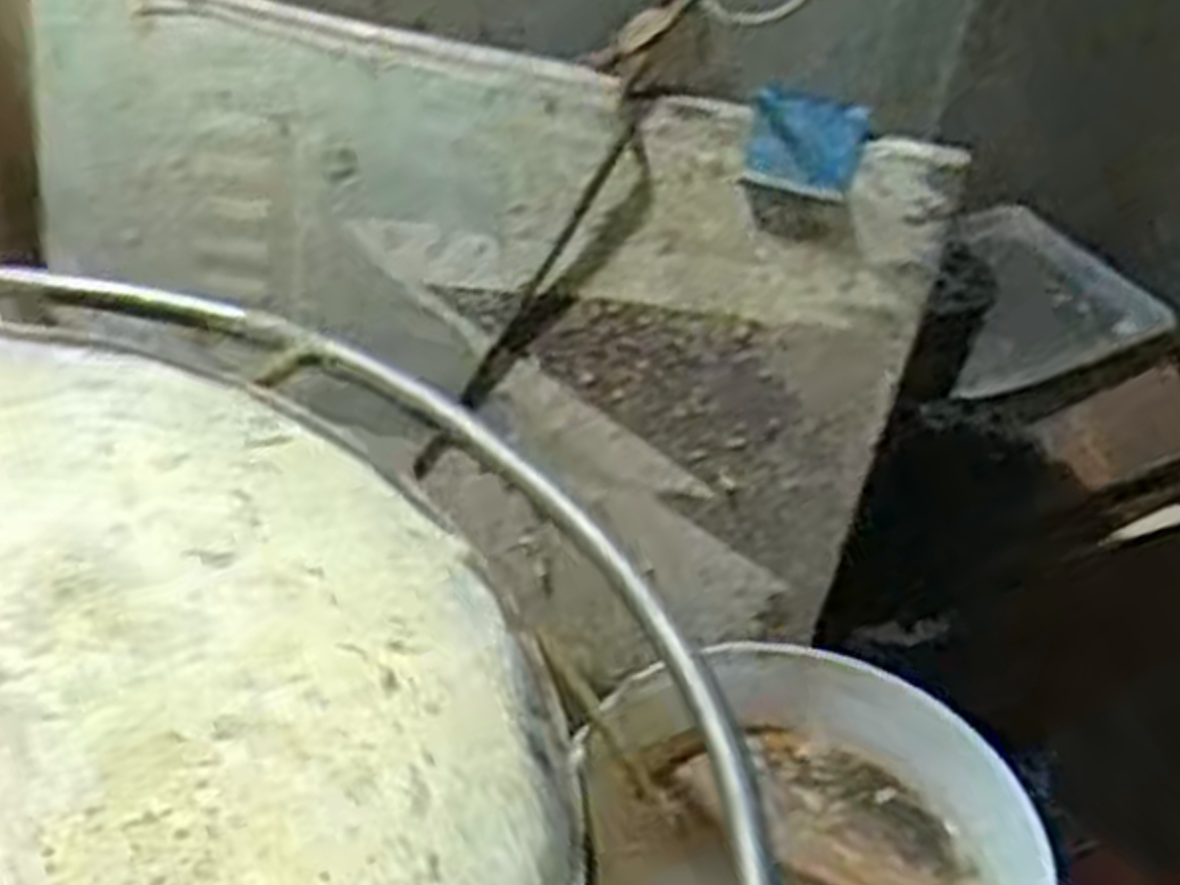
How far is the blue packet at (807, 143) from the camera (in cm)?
89.5
